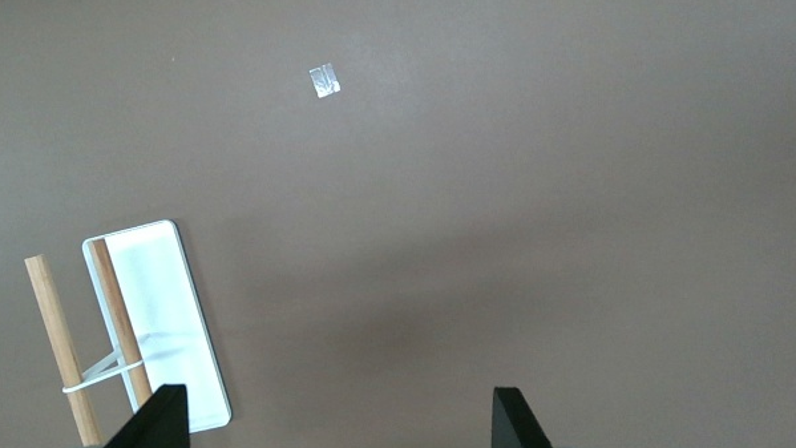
With 7in more along my pointing direction, would I still be short of the small foil scrap?
yes
image from the wrist: is it up or down to get on the small foil scrap
up
Is the small foil scrap to the gripper's left or to its right?
left
